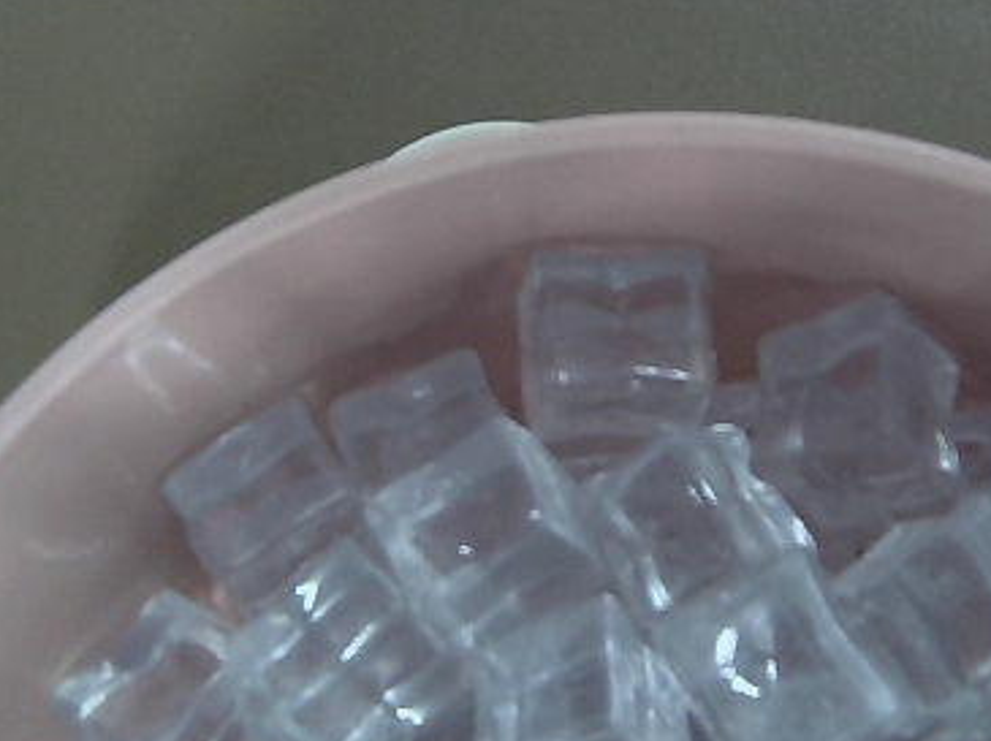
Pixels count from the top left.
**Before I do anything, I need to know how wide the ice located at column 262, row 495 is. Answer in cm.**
~2.4 centimetres

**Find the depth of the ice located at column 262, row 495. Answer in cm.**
~17.7 centimetres

